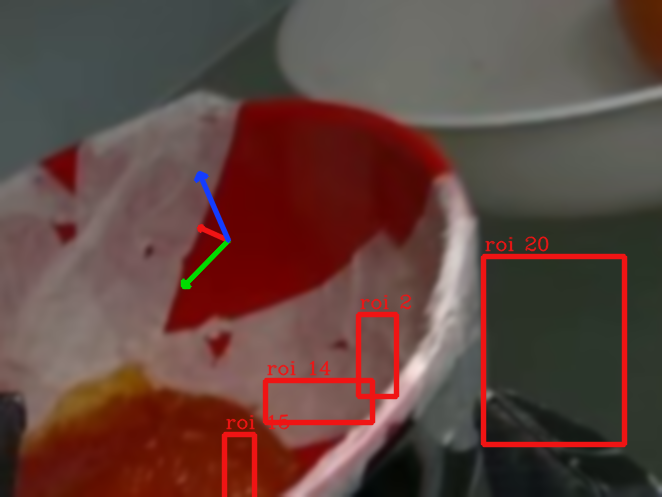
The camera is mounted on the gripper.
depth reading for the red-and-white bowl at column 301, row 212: 9 in.
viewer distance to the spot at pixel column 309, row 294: 9 in.
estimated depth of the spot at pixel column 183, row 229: 9 in.
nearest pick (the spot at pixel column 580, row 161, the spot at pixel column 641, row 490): The spot at pixel column 641, row 490.
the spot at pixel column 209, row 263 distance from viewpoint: 9 in.
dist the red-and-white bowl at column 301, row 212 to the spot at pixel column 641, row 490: 5 in.
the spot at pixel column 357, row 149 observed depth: 8 in.
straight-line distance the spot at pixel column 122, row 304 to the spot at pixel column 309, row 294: 2 in.
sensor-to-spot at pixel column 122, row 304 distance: 9 in.
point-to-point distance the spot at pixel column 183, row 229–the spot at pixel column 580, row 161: 4 in.
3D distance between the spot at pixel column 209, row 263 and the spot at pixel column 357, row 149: 2 in.
